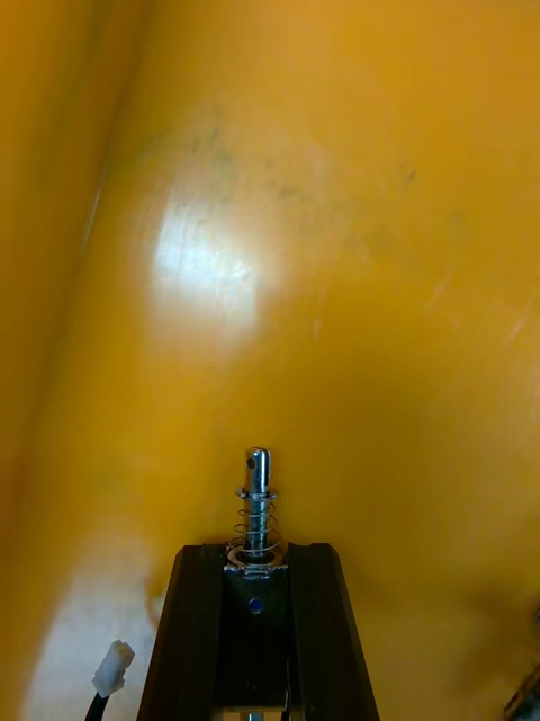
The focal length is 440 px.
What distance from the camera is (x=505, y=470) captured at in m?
0.104

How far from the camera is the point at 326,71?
10.3 cm

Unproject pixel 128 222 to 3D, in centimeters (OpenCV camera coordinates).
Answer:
(-3.1, -3.0, 10.6)

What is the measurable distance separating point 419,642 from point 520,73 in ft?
0.449

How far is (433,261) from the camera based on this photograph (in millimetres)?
103

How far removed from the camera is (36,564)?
109 mm

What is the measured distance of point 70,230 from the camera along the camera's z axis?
0.103 meters

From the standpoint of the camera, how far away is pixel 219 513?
10.7 cm

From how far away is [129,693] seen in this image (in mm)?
110

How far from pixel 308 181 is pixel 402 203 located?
2.2 centimetres

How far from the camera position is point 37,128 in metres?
0.087

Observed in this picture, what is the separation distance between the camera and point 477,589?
10.5 centimetres

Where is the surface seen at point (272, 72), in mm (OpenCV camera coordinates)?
(3, -65, 103)

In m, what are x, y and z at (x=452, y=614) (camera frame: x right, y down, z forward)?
(0.047, 0.064, 0.106)

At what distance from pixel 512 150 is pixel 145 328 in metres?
0.096

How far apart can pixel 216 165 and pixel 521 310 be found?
7.9 cm

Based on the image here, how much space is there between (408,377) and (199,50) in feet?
0.302
